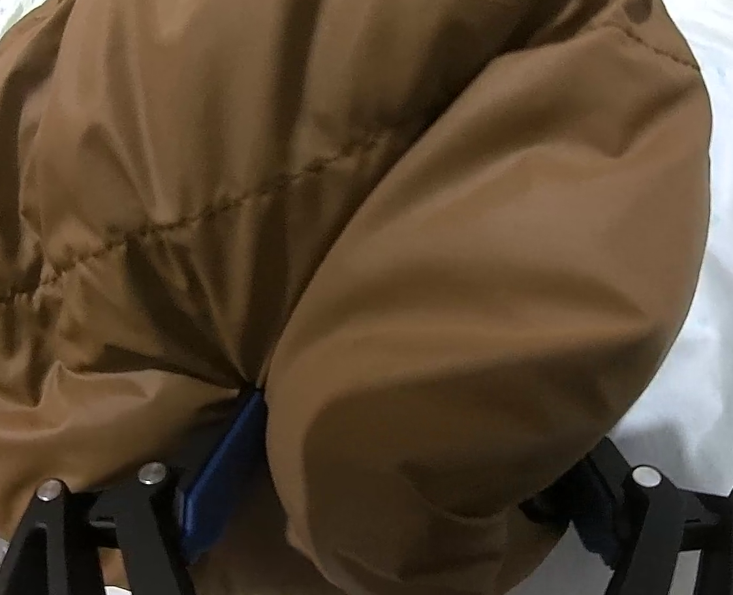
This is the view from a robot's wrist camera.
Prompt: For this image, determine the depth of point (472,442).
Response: Its depth is about 6cm.

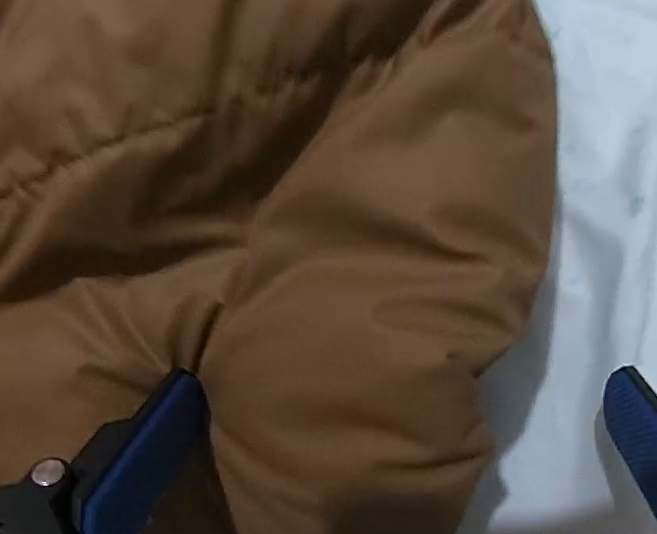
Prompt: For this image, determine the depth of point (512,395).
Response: Its depth is about 14cm.

